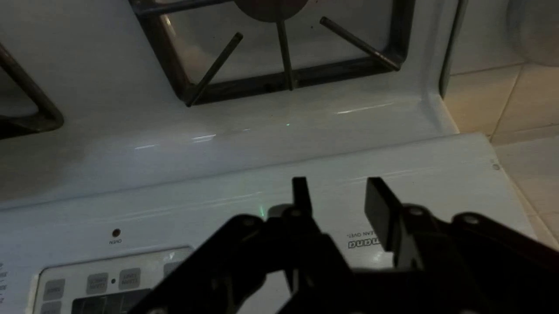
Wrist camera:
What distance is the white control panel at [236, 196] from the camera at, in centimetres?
29.2 centimetres from the camera.
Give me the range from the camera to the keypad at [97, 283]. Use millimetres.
Roughly 277 millimetres.
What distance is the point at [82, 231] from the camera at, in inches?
Depth: 11.6 inches.
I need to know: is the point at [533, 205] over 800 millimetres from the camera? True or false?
False
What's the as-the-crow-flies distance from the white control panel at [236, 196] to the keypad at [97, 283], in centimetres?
My estimate is 13.9 centimetres.
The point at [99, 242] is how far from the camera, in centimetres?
Approximately 28.9 centimetres.
